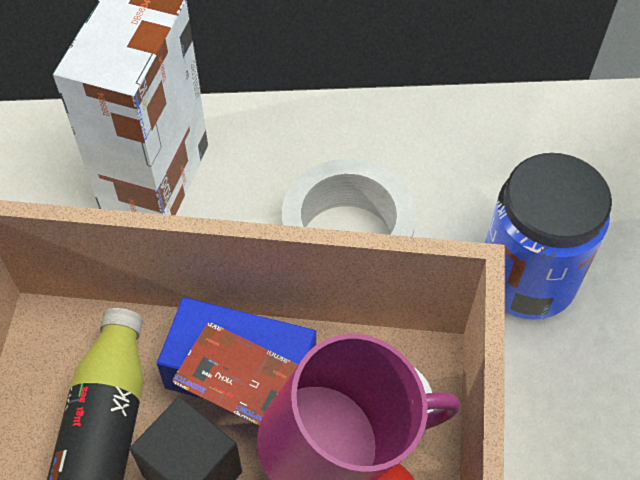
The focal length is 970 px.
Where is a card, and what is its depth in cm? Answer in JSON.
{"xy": [233, 373], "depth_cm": 68.4}
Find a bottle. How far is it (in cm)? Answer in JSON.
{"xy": [102, 404], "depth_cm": 67.6}
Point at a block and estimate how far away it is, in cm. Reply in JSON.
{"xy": [185, 447], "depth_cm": 64.6}
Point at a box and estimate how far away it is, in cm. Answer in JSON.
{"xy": [135, 104], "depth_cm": 66.8}
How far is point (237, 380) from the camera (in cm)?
68.1
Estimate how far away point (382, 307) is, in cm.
73.7
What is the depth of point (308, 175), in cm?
78.5
